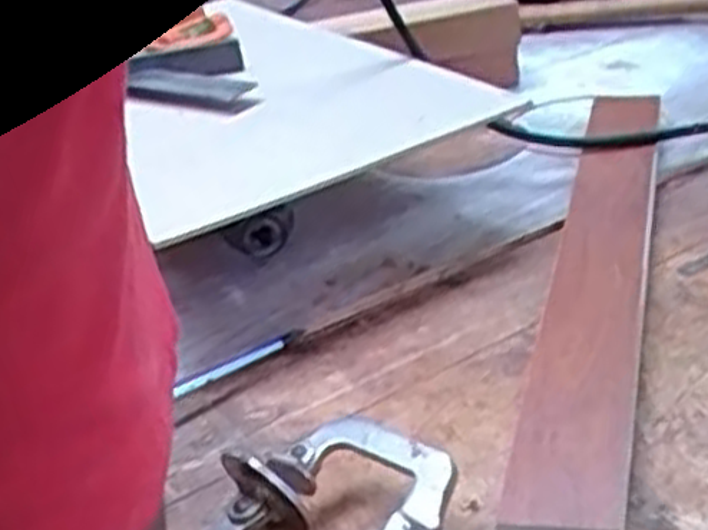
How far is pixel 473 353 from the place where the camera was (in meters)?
0.513

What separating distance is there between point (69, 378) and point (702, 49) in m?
0.670

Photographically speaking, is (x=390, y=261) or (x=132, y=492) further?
(x=390, y=261)

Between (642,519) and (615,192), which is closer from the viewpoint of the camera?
(642,519)

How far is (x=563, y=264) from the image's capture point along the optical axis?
20.66 inches

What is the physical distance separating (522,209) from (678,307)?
5.23 inches

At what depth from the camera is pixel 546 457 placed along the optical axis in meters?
0.403

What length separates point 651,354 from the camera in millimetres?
485

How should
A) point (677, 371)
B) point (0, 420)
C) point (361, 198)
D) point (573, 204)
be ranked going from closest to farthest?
point (0, 420) → point (677, 371) → point (573, 204) → point (361, 198)

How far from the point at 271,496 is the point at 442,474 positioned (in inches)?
2.57

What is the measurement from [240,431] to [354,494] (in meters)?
0.081

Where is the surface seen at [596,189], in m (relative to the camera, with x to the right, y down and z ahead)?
(0.138, -0.043, 0.586)

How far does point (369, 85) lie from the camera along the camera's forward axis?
2.118 feet

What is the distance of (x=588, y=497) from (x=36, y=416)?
20.8 cm

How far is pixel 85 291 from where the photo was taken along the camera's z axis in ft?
0.907

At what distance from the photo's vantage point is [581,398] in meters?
0.437

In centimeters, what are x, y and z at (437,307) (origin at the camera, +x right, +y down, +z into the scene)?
(4.4, 2.2, 54.9)

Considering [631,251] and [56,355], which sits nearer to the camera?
[56,355]

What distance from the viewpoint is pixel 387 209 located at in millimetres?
653

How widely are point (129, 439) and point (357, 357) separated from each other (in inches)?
9.40

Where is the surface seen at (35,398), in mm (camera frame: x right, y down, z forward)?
(-78, 33, 265)

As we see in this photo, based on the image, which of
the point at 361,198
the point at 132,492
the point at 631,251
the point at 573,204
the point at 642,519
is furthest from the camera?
the point at 361,198

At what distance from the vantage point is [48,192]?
0.260m
